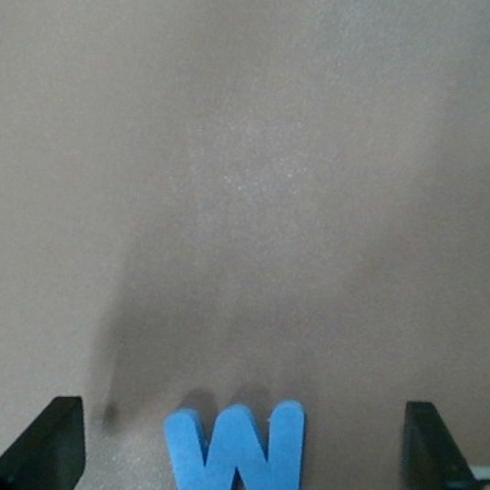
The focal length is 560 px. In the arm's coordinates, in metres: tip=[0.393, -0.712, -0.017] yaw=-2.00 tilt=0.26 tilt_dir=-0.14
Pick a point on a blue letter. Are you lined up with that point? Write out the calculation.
Blue letter: at (207, 470)
Spot straight below the gripper: (244, 429)
Offset right in the image ~ -0.008 m
Offset up in the image ~ -0.007 m
Image right, in the arm's axes = (cos(yaw), sin(yaw)) = (cos(-2.00), sin(-2.00)) = (-0.416, -0.909)
Image up, in the arm's axes = (-sin(yaw), cos(yaw)) = (0.909, -0.416)
Move = offset right * image right + offset up * image up = -0.008 * (-0.416, -0.909) + (-0.007) * (0.909, -0.416) = (-0.003, 0.010) m
Goal = tip + move = (0.393, -0.712) + (-0.003, 0.010) = (0.390, -0.702) m
Distance to move = sqrt((-0.003)**2 + 0.010**2) = 0.010 m
Lined up (within 0.02 m)? 0.010 < 0.02, so yes
